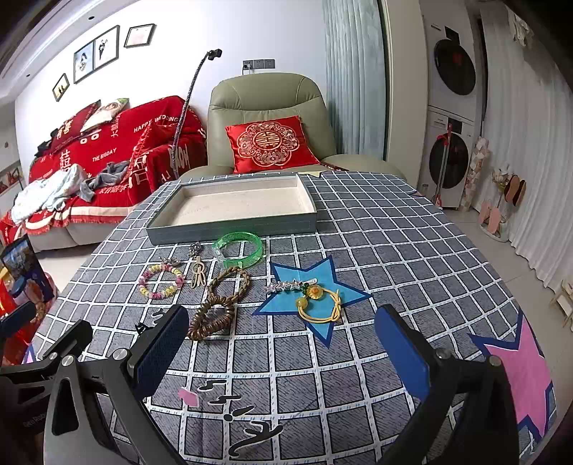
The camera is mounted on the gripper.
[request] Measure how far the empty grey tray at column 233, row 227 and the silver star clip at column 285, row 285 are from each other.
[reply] 13.6cm
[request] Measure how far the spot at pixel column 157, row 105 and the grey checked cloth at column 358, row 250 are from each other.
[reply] 177.9cm
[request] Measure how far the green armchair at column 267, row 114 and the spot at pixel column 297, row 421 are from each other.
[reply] 136.6cm
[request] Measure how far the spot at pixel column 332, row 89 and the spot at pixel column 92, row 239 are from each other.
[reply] 203.0cm
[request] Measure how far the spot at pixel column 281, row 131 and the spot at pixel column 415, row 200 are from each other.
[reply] 81.6cm
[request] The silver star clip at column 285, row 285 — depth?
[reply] 25.4cm
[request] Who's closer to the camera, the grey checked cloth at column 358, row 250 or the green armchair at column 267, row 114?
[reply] the grey checked cloth
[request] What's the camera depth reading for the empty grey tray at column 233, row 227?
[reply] 33.7cm
